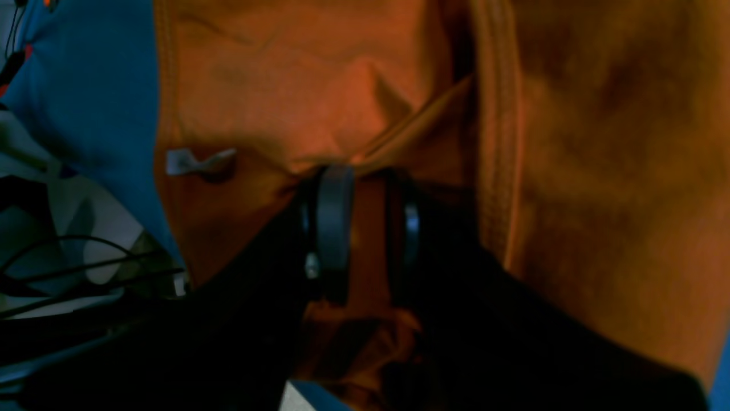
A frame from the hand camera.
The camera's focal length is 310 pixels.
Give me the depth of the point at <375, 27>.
Close to 11.0 centimetres.
